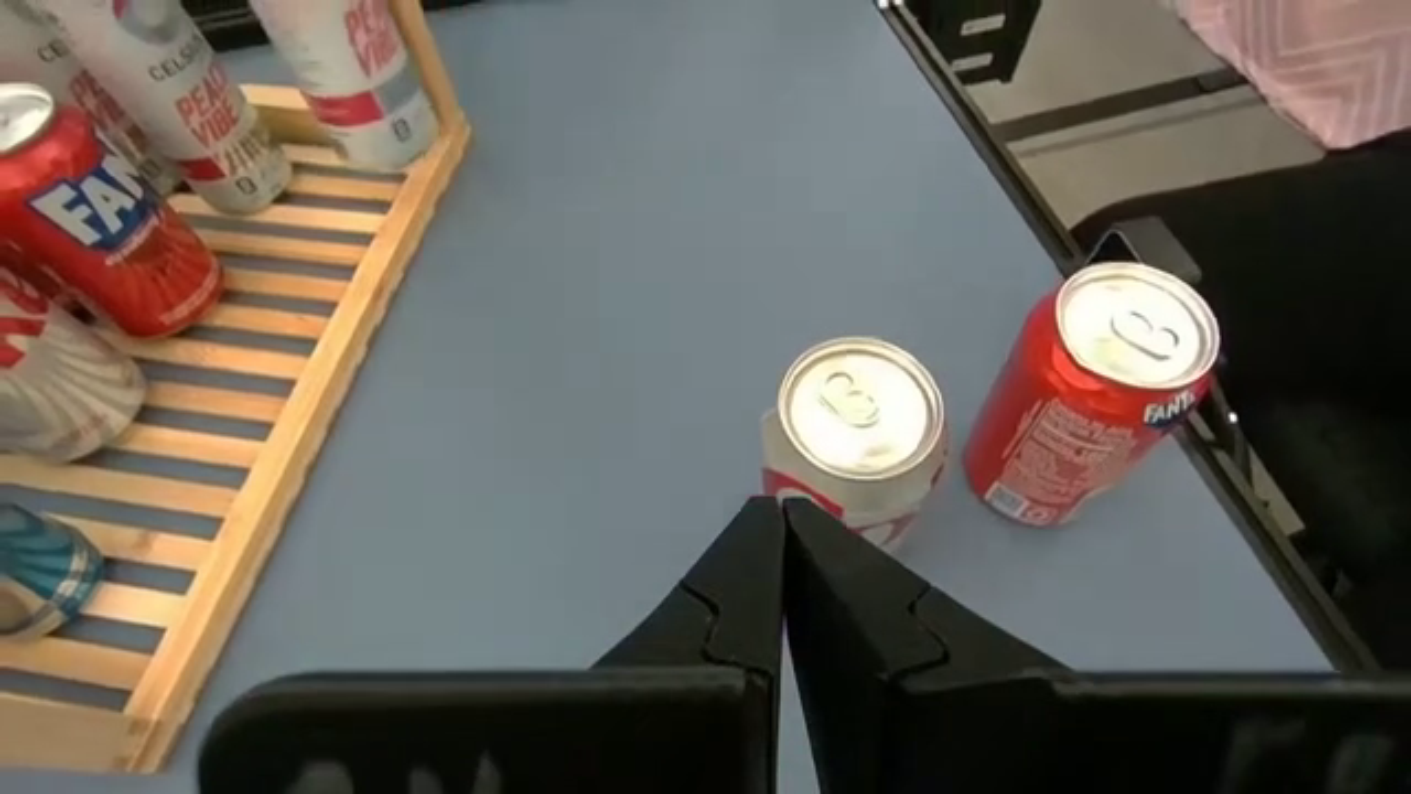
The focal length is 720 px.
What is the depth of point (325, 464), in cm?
36.1
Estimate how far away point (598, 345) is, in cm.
39.3
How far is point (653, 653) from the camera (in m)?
0.061
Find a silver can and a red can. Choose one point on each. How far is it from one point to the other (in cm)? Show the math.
Silver can: at (858, 437), depth ≈ 23.3 cm
Red can: at (1094, 391), depth ≈ 24.9 cm
Difference across the image ≈ 8.8 cm
Depth difference = 24.9 - 23.3 = 1.6 cm
Distance = √(difference across the image² + depth difference²) = √(8.8² + 1.6²) = 8.9 cm
